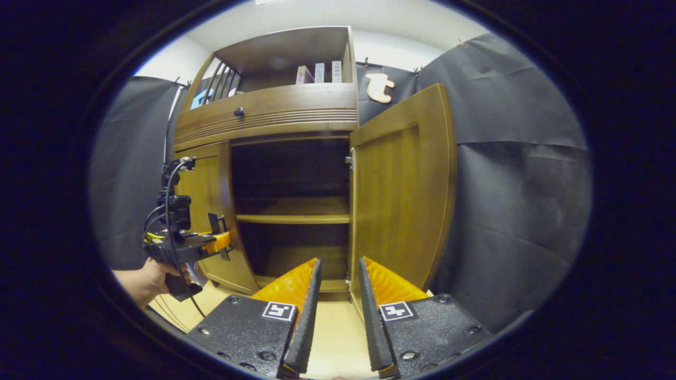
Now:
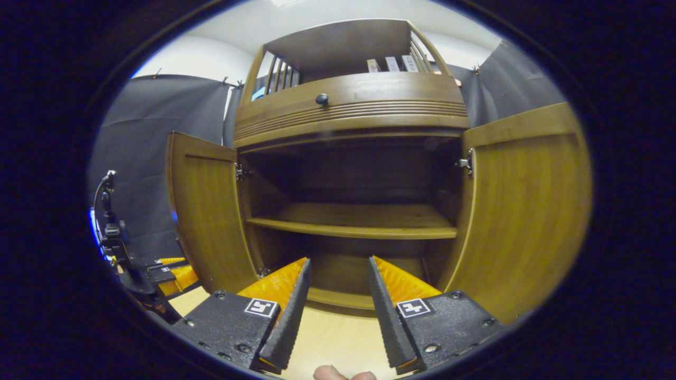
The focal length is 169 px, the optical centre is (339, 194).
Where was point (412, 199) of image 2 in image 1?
[326, 192]
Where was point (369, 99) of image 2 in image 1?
[277, 110]
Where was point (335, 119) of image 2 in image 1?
[249, 128]
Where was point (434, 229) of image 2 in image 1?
[332, 215]
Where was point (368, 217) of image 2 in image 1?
[280, 208]
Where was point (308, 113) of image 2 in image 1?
[229, 122]
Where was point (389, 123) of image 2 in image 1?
[287, 130]
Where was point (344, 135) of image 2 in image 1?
[254, 141]
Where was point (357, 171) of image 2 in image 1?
[277, 169]
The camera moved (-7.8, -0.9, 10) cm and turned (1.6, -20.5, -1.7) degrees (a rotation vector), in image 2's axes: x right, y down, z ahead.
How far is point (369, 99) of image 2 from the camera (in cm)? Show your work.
In image 1: (277, 110)
Lens distortion: too large to triangulate
Depth ≈ 28.7 cm
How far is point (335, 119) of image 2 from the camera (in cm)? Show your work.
In image 1: (249, 128)
Lens distortion: too large to triangulate
Depth ≈ 31.3 cm
